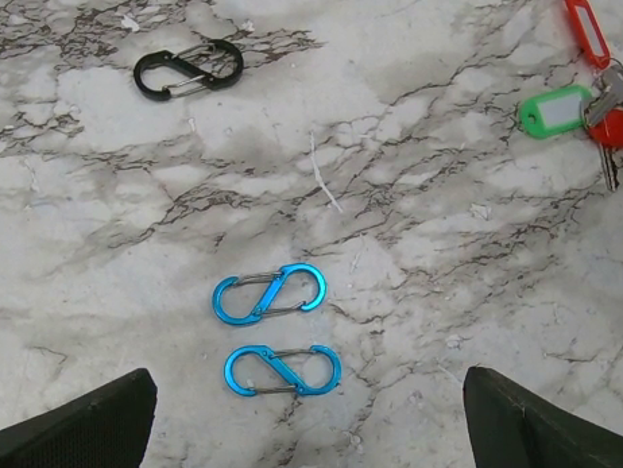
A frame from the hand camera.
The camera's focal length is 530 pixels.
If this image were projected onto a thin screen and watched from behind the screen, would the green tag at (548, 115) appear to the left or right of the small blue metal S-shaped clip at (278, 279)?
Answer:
left
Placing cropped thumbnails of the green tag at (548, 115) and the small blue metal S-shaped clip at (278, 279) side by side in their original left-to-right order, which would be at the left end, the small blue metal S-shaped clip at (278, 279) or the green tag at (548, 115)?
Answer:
the small blue metal S-shaped clip
